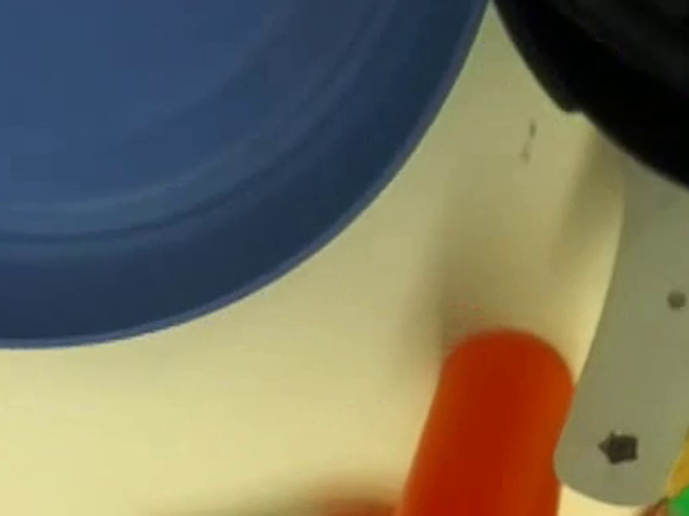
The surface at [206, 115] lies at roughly 30.9 cm from the camera.
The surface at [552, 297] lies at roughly 31.2 cm from the camera.
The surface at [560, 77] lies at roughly 20.8 cm from the camera.
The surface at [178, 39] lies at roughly 30.6 cm from the camera.
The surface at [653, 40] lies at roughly 15.9 cm from the camera.
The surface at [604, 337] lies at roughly 23.4 cm from the camera.
